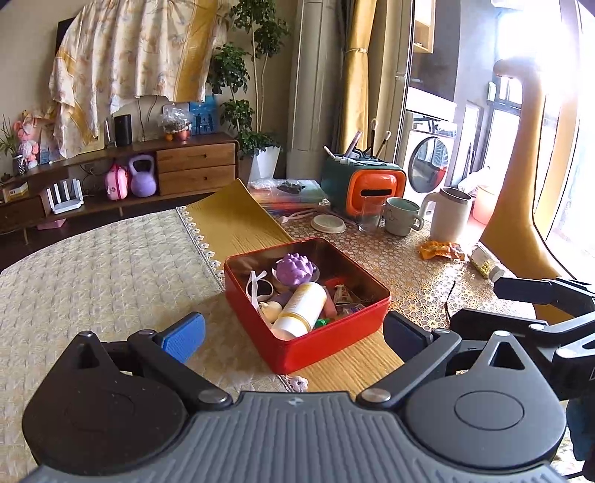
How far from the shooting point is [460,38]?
153.2 centimetres

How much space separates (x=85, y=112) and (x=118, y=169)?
1.597ft

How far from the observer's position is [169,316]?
37.5 centimetres

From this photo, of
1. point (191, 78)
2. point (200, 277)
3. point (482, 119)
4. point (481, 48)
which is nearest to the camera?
point (200, 277)

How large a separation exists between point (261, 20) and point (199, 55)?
0.468 m

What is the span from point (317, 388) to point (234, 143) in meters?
1.624

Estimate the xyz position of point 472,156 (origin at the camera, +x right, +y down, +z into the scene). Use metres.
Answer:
(1.816, -0.929, 2.320)

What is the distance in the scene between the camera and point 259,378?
30.5 centimetres

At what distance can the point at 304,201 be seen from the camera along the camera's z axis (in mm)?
704

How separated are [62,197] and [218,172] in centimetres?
114.2

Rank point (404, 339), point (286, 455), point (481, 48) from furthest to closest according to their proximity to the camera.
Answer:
point (481, 48), point (404, 339), point (286, 455)

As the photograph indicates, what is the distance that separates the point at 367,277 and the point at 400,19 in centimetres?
178.3

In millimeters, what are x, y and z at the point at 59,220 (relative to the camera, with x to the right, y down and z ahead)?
(-1684, -195, 1457)

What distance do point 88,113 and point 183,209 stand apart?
4.574ft

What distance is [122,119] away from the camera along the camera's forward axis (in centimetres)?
143.5

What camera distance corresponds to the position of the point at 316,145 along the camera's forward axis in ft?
5.867

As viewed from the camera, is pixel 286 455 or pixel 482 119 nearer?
pixel 286 455

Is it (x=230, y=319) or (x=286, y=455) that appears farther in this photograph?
(x=230, y=319)

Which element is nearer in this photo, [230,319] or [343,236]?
[230,319]

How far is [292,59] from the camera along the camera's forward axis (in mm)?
1618

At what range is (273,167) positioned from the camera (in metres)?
1.884

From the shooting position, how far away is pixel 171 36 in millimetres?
1272

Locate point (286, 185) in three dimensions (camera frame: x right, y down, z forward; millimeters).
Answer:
(-21, -157, 700)
